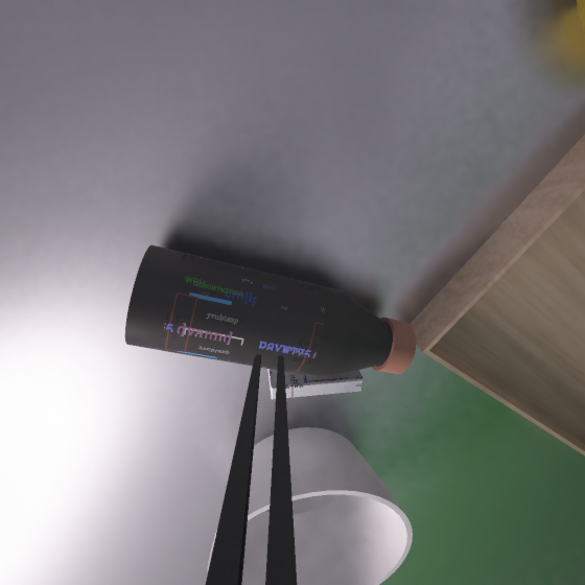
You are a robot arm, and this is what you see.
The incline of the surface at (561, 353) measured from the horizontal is 0 deg.
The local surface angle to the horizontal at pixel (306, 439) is 73 deg.
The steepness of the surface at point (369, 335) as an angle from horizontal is 42 deg.
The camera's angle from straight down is 27 deg.
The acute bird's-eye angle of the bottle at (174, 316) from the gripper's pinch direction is 15 deg.
